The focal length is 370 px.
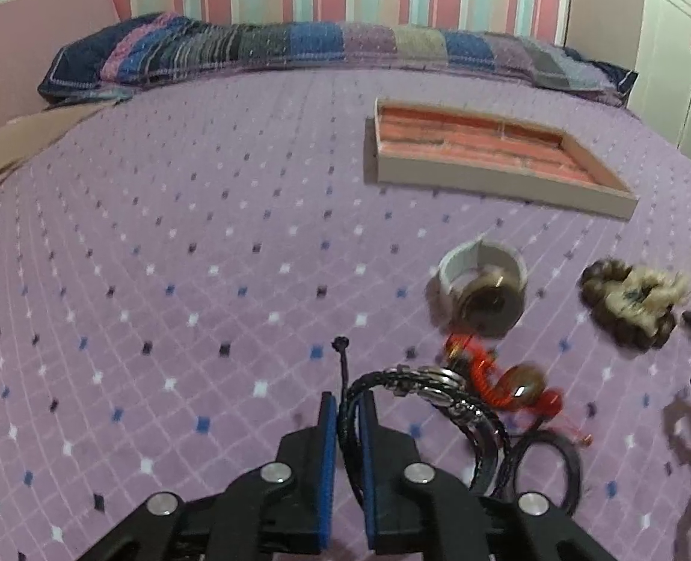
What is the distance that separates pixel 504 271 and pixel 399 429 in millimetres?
140

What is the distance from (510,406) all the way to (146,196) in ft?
1.286

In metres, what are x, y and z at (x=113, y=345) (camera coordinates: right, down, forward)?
(-0.148, 0.039, 0.201)

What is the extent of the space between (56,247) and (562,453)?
44.0 cm

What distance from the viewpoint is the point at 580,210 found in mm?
364

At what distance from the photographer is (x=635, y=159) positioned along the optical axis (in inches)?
21.84

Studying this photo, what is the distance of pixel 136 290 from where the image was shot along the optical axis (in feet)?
0.786

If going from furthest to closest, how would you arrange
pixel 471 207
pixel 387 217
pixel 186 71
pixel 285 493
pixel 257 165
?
pixel 186 71
pixel 257 165
pixel 471 207
pixel 387 217
pixel 285 493

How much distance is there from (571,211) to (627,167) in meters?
0.329

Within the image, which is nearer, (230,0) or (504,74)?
(504,74)

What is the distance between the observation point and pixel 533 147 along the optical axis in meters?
0.505

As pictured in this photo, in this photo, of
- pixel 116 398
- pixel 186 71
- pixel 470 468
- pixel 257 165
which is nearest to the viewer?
pixel 470 468

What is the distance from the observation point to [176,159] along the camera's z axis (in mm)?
447

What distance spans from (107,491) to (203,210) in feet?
0.858

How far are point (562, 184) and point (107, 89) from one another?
4.293 feet

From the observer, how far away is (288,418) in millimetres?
172

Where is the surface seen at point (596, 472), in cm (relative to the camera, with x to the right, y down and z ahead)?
(13.2, 9.7, 14.0)

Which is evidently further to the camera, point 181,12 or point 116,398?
point 181,12

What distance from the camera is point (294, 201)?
0.342m

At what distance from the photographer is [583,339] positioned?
0.211m

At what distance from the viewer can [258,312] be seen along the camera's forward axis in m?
0.227

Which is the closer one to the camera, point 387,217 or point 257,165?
point 387,217

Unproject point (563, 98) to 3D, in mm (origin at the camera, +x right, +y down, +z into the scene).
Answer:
(702, -604, 947)
